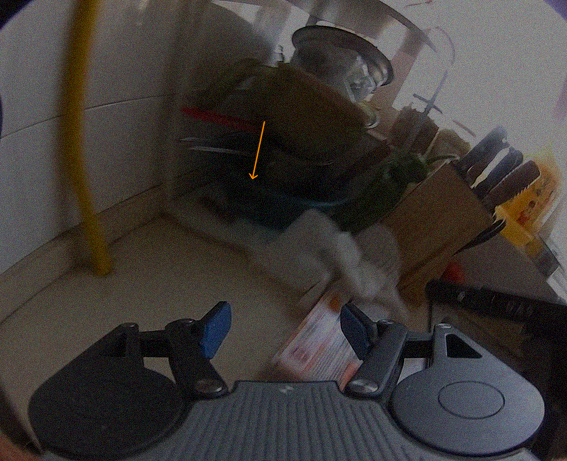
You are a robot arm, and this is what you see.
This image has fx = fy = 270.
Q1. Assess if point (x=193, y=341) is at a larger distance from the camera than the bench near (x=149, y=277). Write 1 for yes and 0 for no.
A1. 0

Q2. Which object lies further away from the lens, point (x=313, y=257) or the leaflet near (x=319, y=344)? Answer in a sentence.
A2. Between point (x=313, y=257) and the leaflet near (x=319, y=344), the greater distance from the camera belongs to point (x=313, y=257).

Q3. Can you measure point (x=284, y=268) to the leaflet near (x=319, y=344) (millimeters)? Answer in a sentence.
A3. The Euclidean distance from point (x=284, y=268) to the leaflet near (x=319, y=344) measures 119 mm.

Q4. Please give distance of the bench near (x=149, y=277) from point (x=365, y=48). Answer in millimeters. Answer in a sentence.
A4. The Euclidean distance from the bench near (x=149, y=277) to point (x=365, y=48) measures 368 mm.

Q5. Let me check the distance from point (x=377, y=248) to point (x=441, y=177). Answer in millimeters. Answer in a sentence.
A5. The actual distance between point (x=377, y=248) and point (x=441, y=177) is close to 136 mm.

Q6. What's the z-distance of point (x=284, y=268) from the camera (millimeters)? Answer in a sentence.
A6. From the lens, point (x=284, y=268) is about 337 mm away.

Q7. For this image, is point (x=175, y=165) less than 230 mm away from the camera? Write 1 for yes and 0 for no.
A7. 0

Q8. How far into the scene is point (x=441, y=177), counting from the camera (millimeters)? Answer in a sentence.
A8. Along the camera's viewing axis, point (x=441, y=177) is 307 mm out.

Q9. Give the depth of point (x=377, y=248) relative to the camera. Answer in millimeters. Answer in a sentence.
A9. In camera coordinates, point (x=377, y=248) has a depth of 347 mm.

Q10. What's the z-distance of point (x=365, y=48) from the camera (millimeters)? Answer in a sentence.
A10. The scene depth at point (x=365, y=48) is 239 mm.

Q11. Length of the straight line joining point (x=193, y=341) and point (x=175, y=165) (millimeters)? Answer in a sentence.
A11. As the crow flies, point (x=193, y=341) to point (x=175, y=165) is 287 mm.

